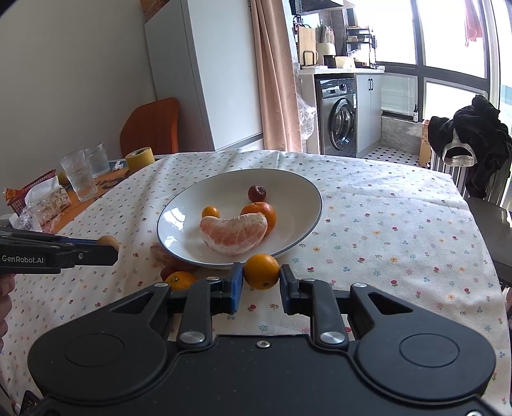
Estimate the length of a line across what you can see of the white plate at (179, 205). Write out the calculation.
Physical span ≈ 19.9 cm
Edges: (158, 238), (323, 195)
Span in pixels = √((323 − 158)² + (238 − 195)²) = 171 px
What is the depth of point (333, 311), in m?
0.070
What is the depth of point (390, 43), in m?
1.843
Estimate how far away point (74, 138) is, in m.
0.978
